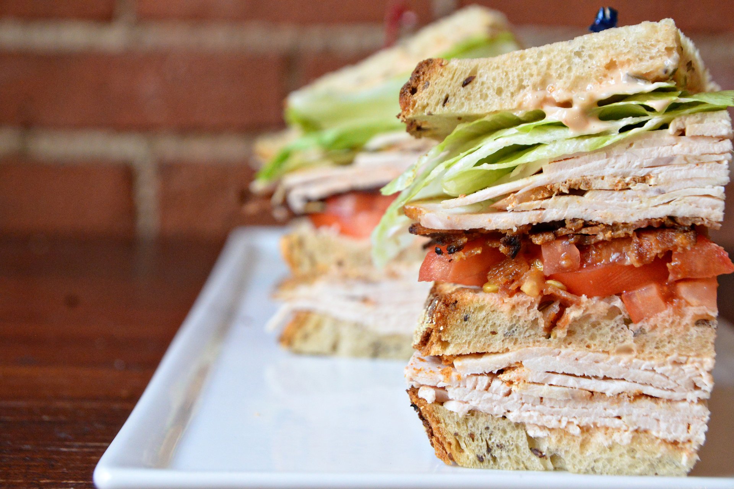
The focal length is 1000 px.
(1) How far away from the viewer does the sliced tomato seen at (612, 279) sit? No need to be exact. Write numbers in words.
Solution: Twenty-six centimetres
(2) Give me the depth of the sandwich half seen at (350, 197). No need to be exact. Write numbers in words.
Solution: Thirty-nine centimetres
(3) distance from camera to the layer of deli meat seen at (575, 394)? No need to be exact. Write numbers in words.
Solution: Twenty-seven centimetres
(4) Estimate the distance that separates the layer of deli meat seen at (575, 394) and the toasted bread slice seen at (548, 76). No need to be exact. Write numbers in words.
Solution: Eight centimetres
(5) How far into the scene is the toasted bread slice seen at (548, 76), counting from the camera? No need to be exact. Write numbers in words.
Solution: Twenty-six centimetres
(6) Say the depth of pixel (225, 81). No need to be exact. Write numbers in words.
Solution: Fifty-three centimetres
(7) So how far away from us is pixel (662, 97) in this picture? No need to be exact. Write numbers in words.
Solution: Twenty-five centimetres
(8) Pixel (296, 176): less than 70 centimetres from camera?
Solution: Yes
